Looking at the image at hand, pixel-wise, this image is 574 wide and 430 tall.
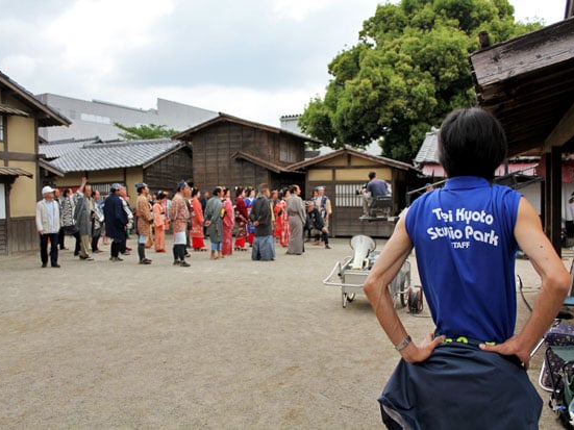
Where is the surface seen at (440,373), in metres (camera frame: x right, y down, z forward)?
(0.53, 0.55, 1.70)

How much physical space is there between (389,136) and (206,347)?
1955cm

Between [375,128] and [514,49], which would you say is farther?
[375,128]

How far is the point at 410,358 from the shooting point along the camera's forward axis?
1.76 meters

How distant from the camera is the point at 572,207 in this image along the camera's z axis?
15492 millimetres

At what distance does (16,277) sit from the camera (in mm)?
10130

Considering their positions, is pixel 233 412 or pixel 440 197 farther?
pixel 233 412

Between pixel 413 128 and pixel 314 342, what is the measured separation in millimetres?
17929

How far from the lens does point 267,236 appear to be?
41.1ft

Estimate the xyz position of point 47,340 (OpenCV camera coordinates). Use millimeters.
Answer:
(-2727, 1436, 5674)

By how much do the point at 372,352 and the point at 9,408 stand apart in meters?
3.28

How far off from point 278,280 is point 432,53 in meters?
15.8

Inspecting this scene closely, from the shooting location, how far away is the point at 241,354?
5.10 m

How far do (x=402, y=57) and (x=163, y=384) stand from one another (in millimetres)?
20143

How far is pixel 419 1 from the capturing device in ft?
79.3

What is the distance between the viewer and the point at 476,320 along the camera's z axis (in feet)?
5.55

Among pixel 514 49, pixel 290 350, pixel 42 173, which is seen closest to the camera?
pixel 514 49

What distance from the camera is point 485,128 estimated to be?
1782mm

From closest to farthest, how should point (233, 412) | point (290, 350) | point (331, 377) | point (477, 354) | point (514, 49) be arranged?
point (477, 354), point (514, 49), point (233, 412), point (331, 377), point (290, 350)

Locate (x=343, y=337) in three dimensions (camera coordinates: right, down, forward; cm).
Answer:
(65, 142, 569)

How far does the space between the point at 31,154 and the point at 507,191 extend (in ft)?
51.3

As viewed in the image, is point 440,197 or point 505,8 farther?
point 505,8

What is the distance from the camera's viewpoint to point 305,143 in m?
24.7
